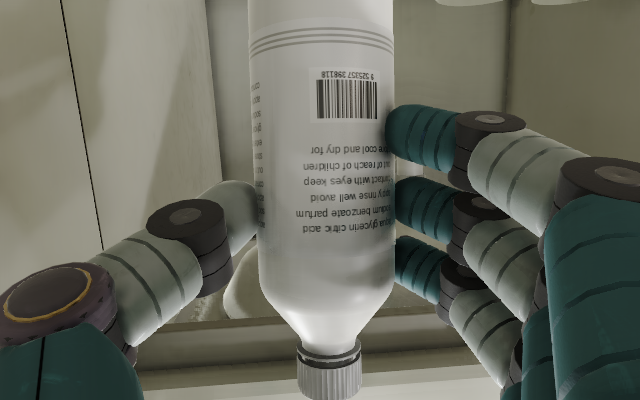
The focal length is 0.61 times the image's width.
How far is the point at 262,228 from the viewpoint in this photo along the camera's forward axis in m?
0.186

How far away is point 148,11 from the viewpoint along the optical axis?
0.461m

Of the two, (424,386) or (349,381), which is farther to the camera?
(424,386)

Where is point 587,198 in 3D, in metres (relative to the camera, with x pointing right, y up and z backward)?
(0.067, 0.000, -0.100)

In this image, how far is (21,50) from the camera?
0.728 feet

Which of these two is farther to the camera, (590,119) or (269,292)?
(590,119)

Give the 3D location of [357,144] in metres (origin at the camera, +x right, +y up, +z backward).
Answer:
(0.016, 0.024, -0.170)

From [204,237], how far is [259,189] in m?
0.040

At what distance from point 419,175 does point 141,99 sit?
0.350 meters

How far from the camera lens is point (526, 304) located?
135 millimetres

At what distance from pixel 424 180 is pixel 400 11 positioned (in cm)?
72.4

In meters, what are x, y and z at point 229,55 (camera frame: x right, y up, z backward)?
(-0.182, 0.291, -0.803)

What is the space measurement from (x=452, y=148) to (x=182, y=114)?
1.644 feet

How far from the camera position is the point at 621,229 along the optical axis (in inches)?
3.34

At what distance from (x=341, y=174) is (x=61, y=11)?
226 mm

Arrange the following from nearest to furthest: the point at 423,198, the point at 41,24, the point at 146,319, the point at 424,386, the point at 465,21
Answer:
the point at 146,319 → the point at 423,198 → the point at 41,24 → the point at 424,386 → the point at 465,21

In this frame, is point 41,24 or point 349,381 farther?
point 41,24

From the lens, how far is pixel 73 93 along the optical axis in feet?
0.871

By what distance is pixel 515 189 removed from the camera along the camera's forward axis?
4.97 inches

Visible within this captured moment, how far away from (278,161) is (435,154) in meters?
0.066

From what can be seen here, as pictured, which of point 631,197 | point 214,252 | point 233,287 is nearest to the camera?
point 631,197

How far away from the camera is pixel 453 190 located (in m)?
0.184

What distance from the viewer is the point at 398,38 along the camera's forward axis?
0.816 metres
